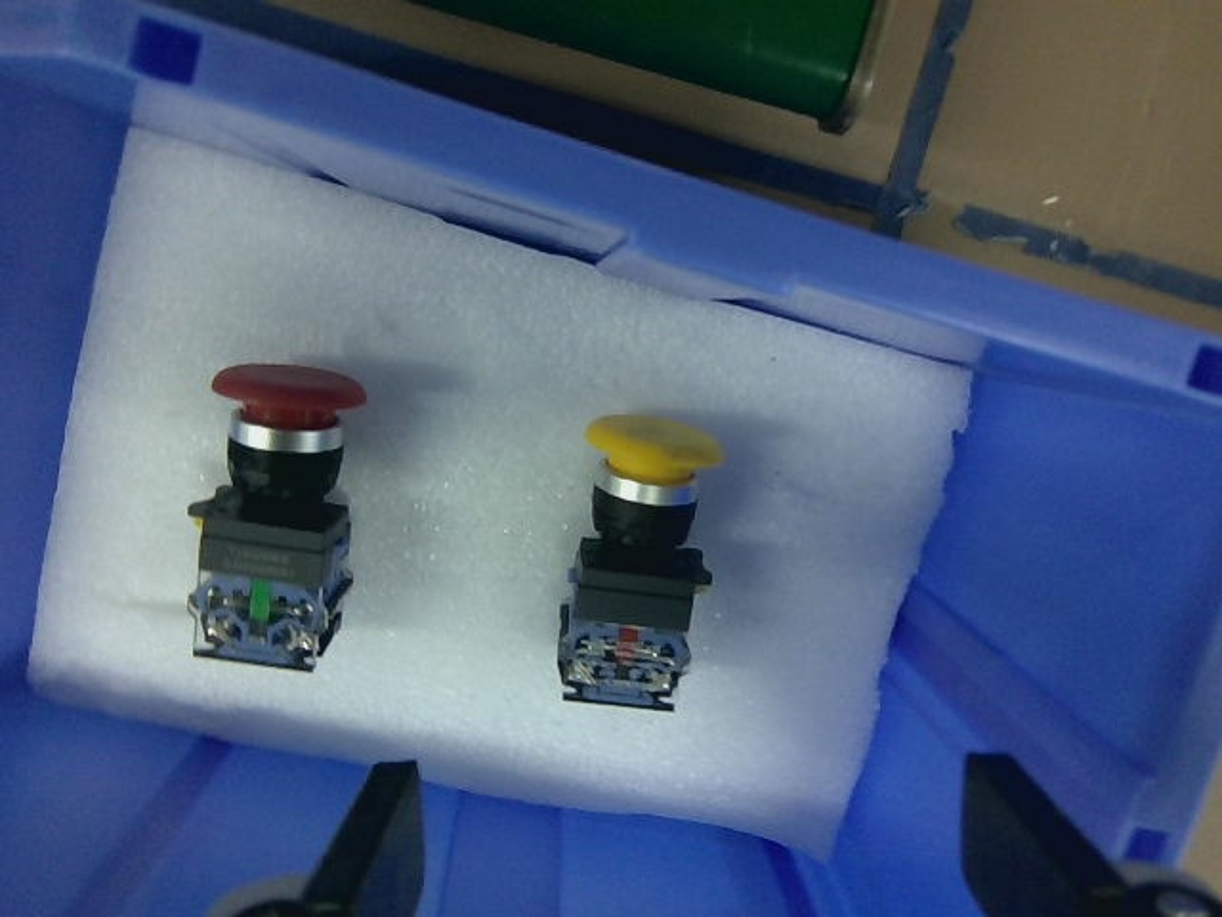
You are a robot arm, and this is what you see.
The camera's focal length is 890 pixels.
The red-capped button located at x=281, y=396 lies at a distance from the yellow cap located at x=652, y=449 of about 3.8 inches.
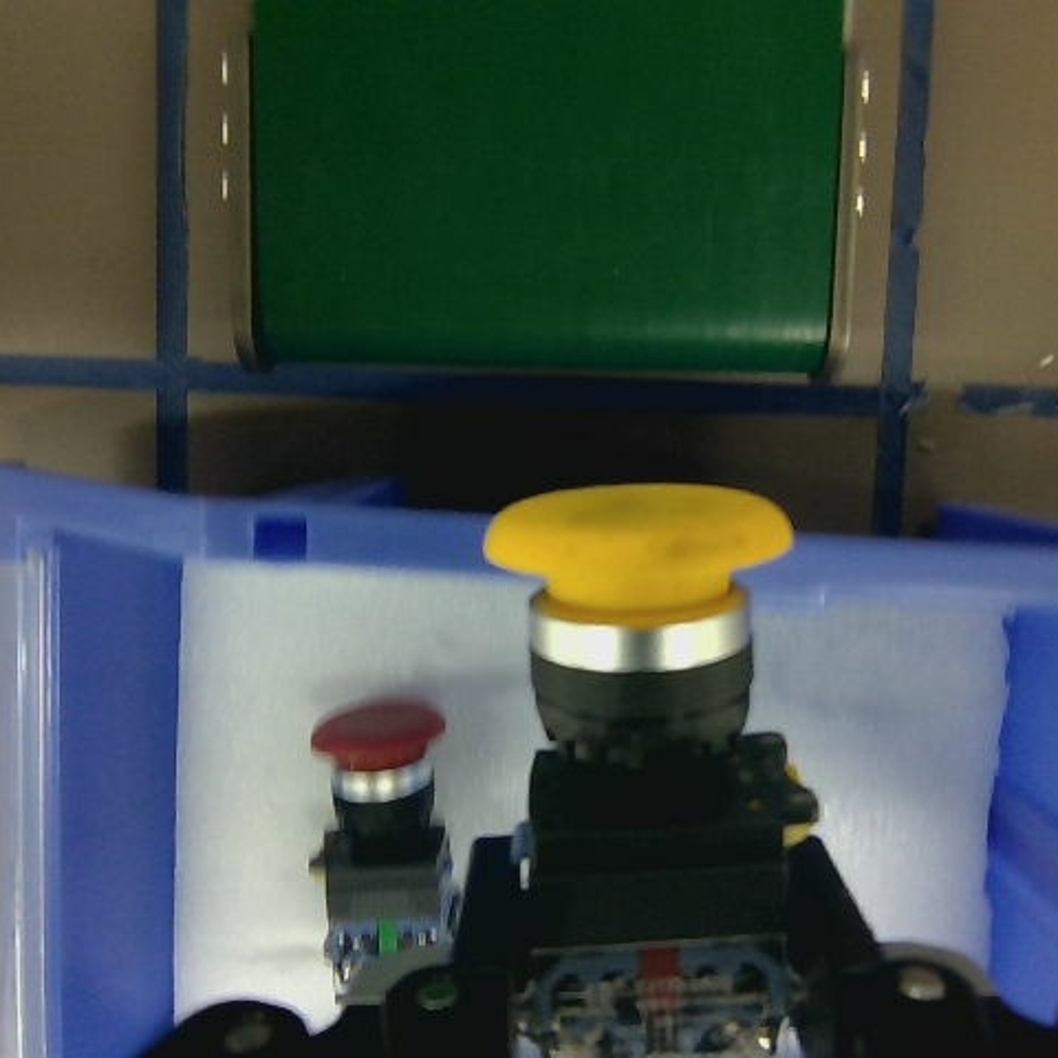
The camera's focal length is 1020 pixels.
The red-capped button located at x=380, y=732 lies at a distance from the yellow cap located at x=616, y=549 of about 6.6 inches.
